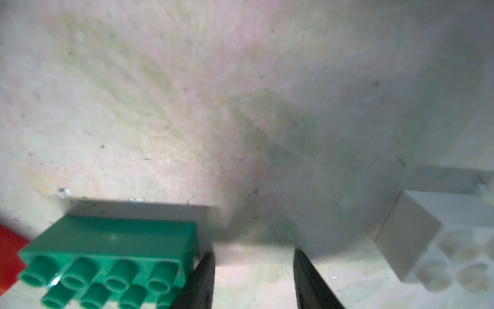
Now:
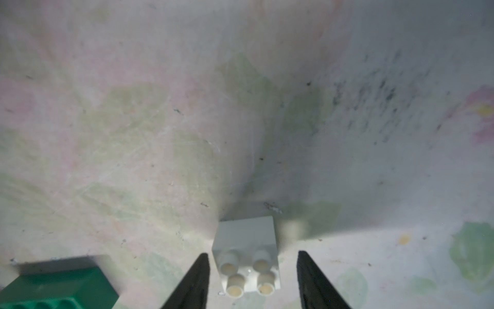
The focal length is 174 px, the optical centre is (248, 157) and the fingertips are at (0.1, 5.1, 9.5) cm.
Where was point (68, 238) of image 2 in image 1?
[171, 172]
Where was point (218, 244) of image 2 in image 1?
[439, 219]
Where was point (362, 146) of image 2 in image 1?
out of view
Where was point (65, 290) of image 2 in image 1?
[162, 248]
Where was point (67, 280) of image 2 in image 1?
[156, 233]
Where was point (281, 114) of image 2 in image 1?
out of view
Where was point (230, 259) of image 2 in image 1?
[469, 243]
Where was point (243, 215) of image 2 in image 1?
[439, 187]
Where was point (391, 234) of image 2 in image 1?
out of view
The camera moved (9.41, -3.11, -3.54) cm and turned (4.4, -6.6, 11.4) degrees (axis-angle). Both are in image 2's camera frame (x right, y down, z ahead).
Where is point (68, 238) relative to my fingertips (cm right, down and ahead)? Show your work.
Match in image 1: (171, 172)
Lens distortion: small
Without the rotation = (171, 172) rotated by (-4.4, 6.6, -11.4) degrees = (199, 197)
Disparity in x = 199 − 68 = 131 px
Pixels from centre = 199 − 248 = -49 px
Depth = (focal length × move right − pixels from centre × move ahead) ÷ disparity = (174 × 9.41 − (-49) × (-3.54)) ÷ 131 = (1637.34 − 173.46) ÷ 131 = 1463.88 ÷ 131 = 11.2 cm
Right of the camera ≈ -11.7 cm
Down from the camera ≈ 4.8 cm
From the fingertips = (right, down, depth) − fingertips = (-11.7, 4.8, 11.2) − (0.1, 5.1, 9.5) = (-11.8, -0.3, 1.7) cm
Between the fingers? no
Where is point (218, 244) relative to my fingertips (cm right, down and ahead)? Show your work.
Match in image 1: (439, 219)
Lens distortion: small
Without the rotation = (439, 219) rotated by (-4.4, 6.6, -11.4) degrees = (508, 197)
Disparity in x = 508 − 218 = 290 px
Pixels from centre = 508 − 248 = 260 px
Depth = (focal length × move right − pixels from centre × move ahead) ÷ disparity = (174 × 9.41 − 260 × (-3.54)) ÷ 290 = (1637.34 − (-920.4)) ÷ 290 = 2557.74 ÷ 290 = 8.8 cm
Right of the camera ≈ -1.5 cm
Down from the camera ≈ 4.1 cm
From the fingertips = (right, down, depth) − fingertips = (-1.5, 4.1, 8.8) − (0.1, 5.1, 9.5) = (-1.6, -1.0, -0.7) cm
Between the fingers? maybe
